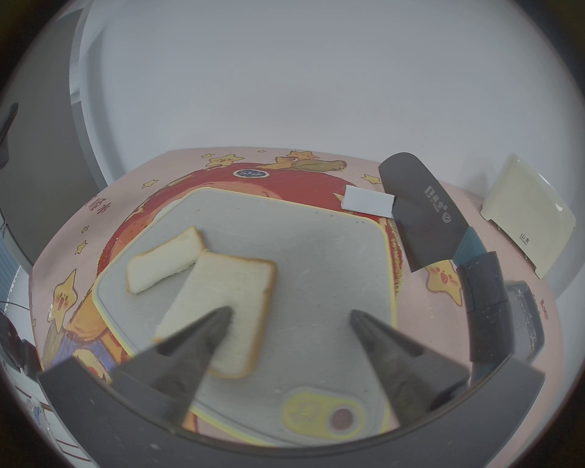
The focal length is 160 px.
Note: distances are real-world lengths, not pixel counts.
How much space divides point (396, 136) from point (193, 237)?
1.432 feet

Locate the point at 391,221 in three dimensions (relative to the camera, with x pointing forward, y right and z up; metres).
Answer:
(0.169, 0.118, 0.014)

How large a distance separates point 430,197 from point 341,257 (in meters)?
0.10

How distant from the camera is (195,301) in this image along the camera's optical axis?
91mm

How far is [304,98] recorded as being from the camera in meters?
0.29

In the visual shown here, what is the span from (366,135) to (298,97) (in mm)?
180

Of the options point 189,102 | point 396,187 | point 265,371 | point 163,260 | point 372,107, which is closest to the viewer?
point 265,371

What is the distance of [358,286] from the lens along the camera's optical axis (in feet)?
0.36

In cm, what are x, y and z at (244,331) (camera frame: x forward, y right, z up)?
(8.2, -2.8, -5.8)

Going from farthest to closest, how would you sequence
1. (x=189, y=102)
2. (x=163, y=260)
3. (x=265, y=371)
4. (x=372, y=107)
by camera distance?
(x=189, y=102)
(x=372, y=107)
(x=163, y=260)
(x=265, y=371)

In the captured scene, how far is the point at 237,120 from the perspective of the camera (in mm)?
352

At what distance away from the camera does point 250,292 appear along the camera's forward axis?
9.9cm

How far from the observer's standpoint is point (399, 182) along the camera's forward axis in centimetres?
15.4

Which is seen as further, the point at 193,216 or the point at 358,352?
the point at 193,216

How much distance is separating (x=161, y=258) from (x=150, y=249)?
0.03m

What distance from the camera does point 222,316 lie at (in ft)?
0.28

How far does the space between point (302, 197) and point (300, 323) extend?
0.15 metres

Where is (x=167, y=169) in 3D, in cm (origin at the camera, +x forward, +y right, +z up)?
(30.0, -29.5, 15.3)

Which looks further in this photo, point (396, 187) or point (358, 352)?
point (396, 187)

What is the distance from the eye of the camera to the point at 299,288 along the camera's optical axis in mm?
108

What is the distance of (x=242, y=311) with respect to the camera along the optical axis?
0.297ft

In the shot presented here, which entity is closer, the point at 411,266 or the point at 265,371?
the point at 265,371

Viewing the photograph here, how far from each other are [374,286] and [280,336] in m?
0.08
